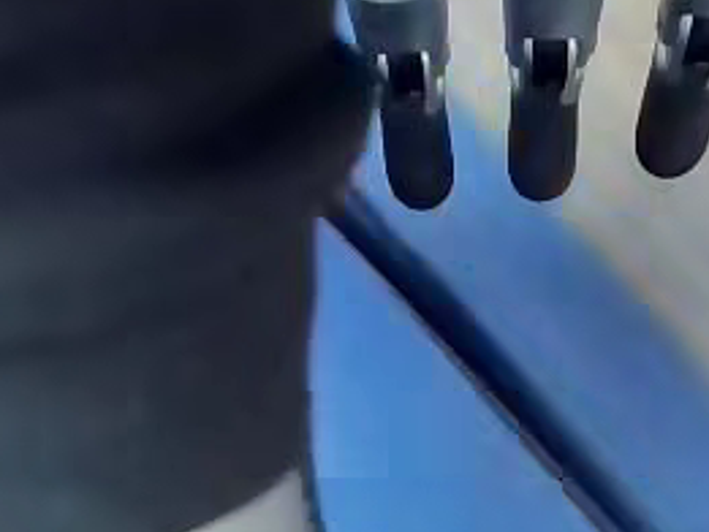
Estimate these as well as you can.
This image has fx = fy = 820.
Hey, which is nearer the camera, the spot at pixel (577, 343) or the spot at pixel (343, 99)?
Answer: spot at pixel (343, 99)
Range to the spot at pixel (150, 137)? Use inches.
Answer: 2.1
Looking at this photo, what's the depth of the spot at pixel (533, 194)? Use inches.
Answer: 6.6
